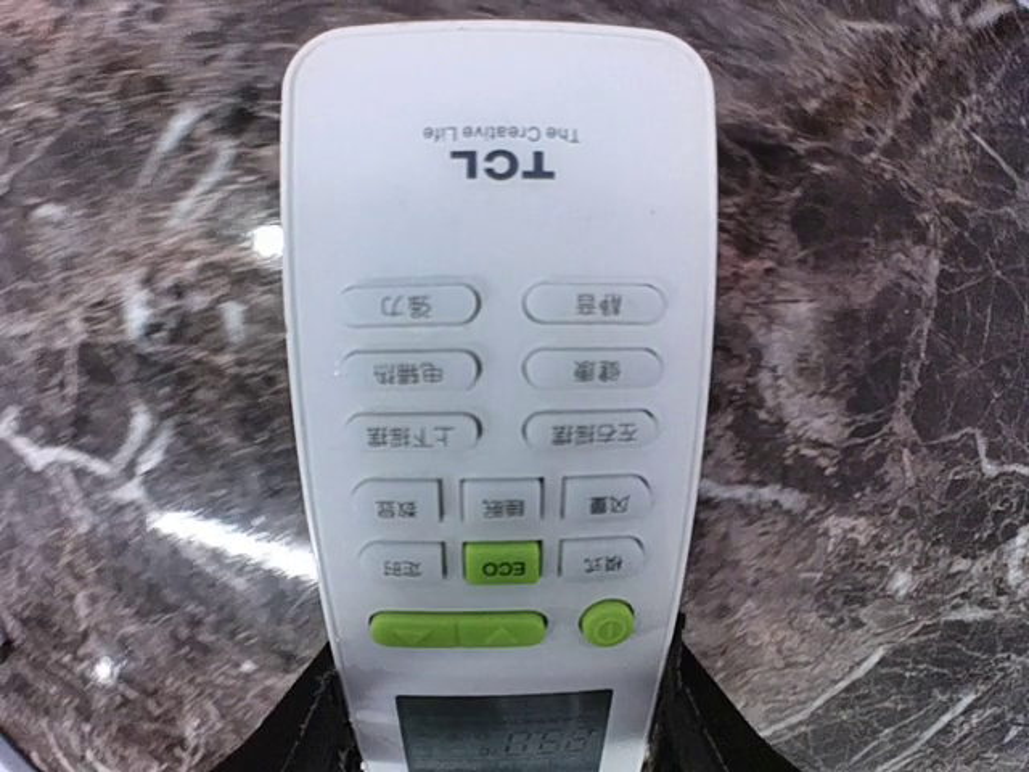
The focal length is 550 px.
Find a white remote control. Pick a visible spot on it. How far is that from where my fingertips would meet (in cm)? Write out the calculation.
Where the fingertips would meet: at (501, 666), depth ≈ 9.4 cm
White remote control: at (502, 184), depth ≈ 6.2 cm
Ahead = object depth − fingertip depth = 6.2 − 9.4 = -3.2 cm
Right of the fingertips ≈ 0.0 cm
Down from the fingertips ≈ -7.6 cm
Straight-line distance = √(ahead² + right² + down²) = √((-3.2)² + 0.0² + (-7.6)²) = 8.2 cm
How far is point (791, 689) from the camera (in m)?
0.111
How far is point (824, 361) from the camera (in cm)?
9.7
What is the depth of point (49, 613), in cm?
14.3
